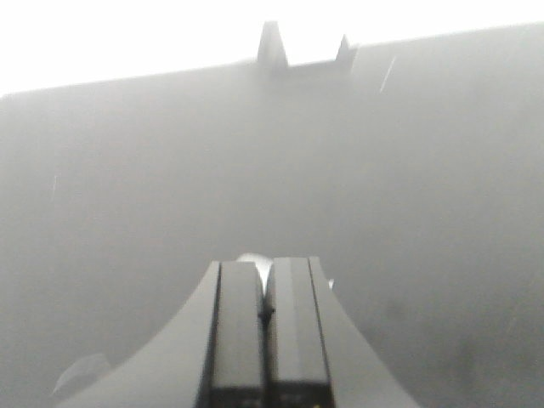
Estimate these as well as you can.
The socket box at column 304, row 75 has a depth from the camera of 28.6 in.
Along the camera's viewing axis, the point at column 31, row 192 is 20.1 in out.
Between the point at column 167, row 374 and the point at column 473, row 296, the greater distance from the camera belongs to the point at column 473, row 296.
